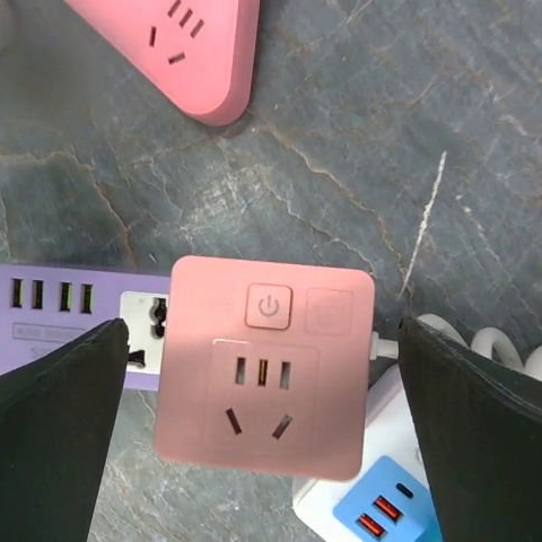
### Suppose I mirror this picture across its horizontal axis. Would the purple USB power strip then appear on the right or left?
left

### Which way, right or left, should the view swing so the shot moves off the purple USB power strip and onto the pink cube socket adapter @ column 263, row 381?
right

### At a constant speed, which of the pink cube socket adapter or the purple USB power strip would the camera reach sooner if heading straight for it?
the pink cube socket adapter

